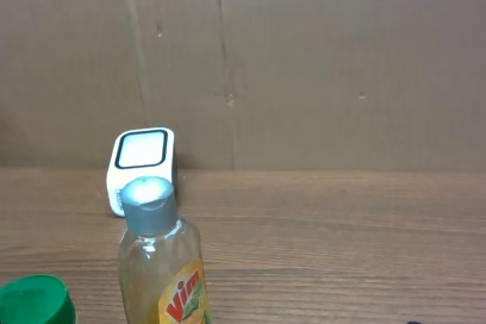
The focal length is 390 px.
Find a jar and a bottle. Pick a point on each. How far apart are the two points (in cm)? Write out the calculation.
Jar: at (30, 305), depth: about 25.3 cm
Bottle: at (168, 309), depth: about 23.1 cm
Gap across the image: about 9.4 cm
Depth gap = 25.3 - 23.1 = 2.2 cm
Straight-line distance = sqrt(gap across the image^2 + depth gap^2) = sqrt(9.4^2 + 2.2^2) = 9.7 cm
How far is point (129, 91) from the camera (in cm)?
63.9
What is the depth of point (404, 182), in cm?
54.2
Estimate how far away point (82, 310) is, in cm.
37.4
